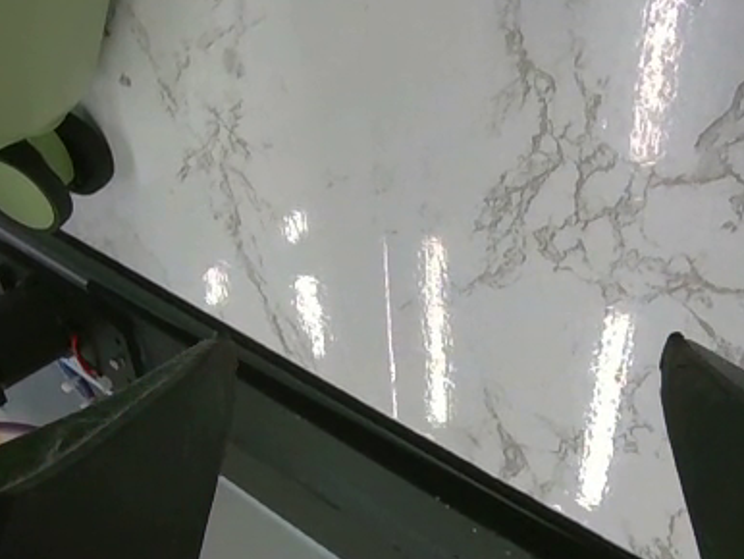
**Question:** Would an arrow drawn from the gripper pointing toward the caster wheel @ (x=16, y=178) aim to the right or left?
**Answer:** left

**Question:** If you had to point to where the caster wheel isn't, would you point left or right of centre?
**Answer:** right

